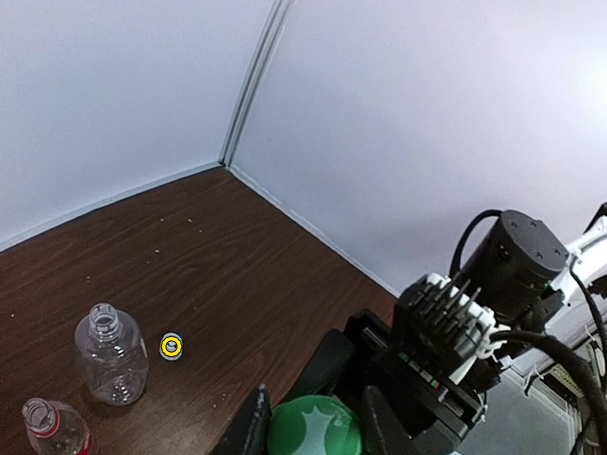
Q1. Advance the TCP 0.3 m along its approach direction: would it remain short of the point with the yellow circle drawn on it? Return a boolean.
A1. false

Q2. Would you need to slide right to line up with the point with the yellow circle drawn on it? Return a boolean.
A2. false

